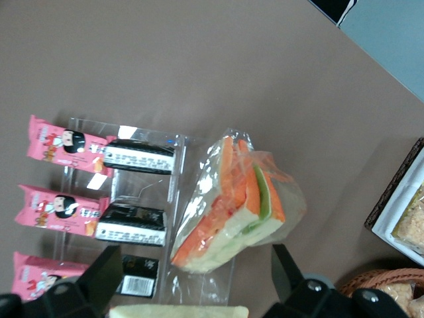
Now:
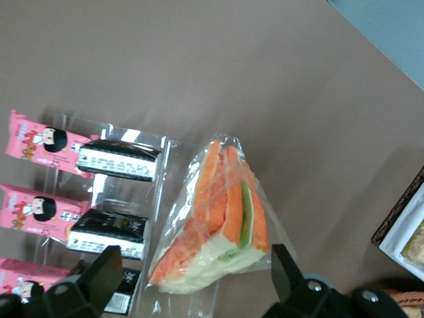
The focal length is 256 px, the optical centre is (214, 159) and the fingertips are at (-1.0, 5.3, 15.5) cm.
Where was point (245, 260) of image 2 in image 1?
[264, 231]
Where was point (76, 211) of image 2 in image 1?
[95, 207]
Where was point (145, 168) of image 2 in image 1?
[165, 162]
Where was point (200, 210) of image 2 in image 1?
[226, 189]
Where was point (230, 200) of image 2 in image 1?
[248, 182]
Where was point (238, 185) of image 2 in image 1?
[252, 172]
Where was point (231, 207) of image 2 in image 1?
[250, 188]
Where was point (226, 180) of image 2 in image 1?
[242, 167]
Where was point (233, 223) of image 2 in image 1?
[253, 200]
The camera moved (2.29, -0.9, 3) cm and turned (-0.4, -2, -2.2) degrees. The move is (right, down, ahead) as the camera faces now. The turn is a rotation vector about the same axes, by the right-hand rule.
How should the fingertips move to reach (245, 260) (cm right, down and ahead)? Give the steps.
In image 1: (264, 231)
Lens distortion: small
Corrected for the turn = (264, 231) rotated by (0.4, 2, 2.2) degrees = (270, 232)
Disparity in y = 232 − 260 = -28 px
Pixels from centre = 232 − 159 = 73 px
Depth = (focal length × move down − pixels from centre × move ahead) / disparity = (256 × (-0.9) − 73 × 3) / (-28) = (-230.4 − 219) / (-28) = -449.4 / (-28) = 16.1 cm
Right of the camera = (x − centre x) × depth / focal length = (245 − 214) × 16.1 / 256 = 1.9 cm
Down from the camera = (y − centre y) × depth / focal length = (260 − 159) × 16.1 / 256 = 6.4 cm
From the fingertips = (right, down, depth) − fingertips = (1.9, 6.4, 16.1) − (-1.0, 5.3, 15.5) = (2.9, 1.1, 0.6) cm
If I closed now, would that point be between the fingertips? maybe
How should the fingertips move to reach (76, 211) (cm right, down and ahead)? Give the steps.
In image 1: (95, 207)
Lens distortion: small
Corrected for the turn = (95, 207) rotated by (0.4, 2, 2.2) degrees = (104, 200)
Disparity in x = 104 − 76 = 28 px
Pixels from centre = 104 − 214 = -110 px
Depth = (focal length × move right − pixels from centre × move ahead) / disparity = (256 × 2.29 − (-110) × 3) / 28 = (586.24 − (-330)) / 28 = 916.24 / 28 = 32.7 cm
Right of the camera ≈ -17.9 cm
Down from the camera ≈ 6.7 cm
From the fingertips = (right, down, depth) − fingertips = (-17.9, 6.7, 32.7) − (-1.0, 5.3, 15.5) = (-16.9, 1.4, 17.2) cm
If I closed now, would that point be between the fingertips? no
